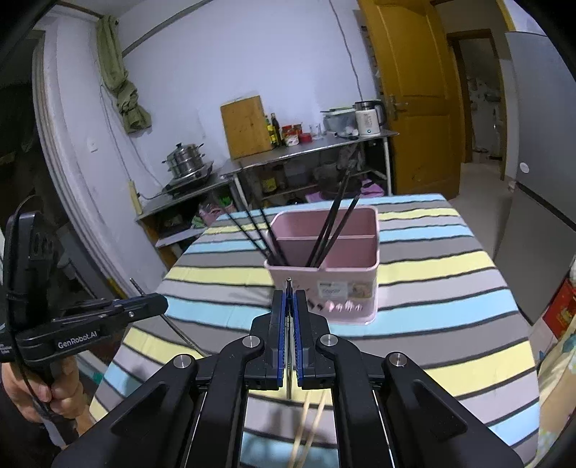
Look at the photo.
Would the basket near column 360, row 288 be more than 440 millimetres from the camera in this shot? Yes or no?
No.
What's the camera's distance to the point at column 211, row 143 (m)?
About 1.532 metres from the camera.
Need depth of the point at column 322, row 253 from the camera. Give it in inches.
10.5 inches or so.
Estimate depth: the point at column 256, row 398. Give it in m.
The camera is 0.237 metres from the point at column 256, row 398.
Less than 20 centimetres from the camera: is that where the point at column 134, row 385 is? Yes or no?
No.
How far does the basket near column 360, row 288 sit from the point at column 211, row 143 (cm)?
Estimated: 165.5 centimetres.
